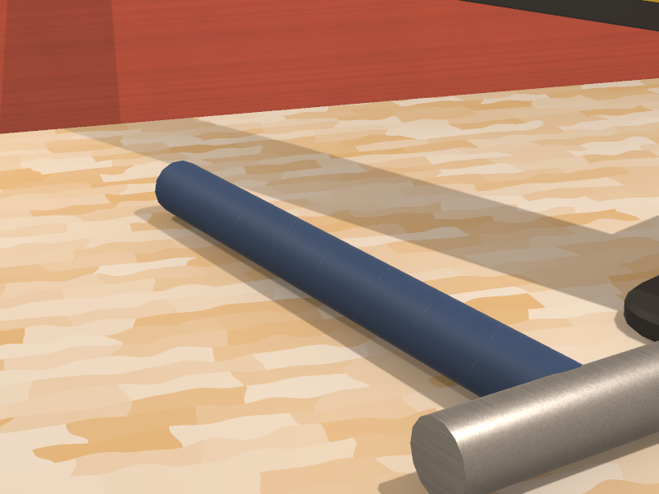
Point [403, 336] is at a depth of 48.4 centimeters.
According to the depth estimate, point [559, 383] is 41.5 centimeters from the camera.
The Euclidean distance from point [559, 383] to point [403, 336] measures 8.1 centimeters.
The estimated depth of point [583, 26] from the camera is 92.2 centimeters.
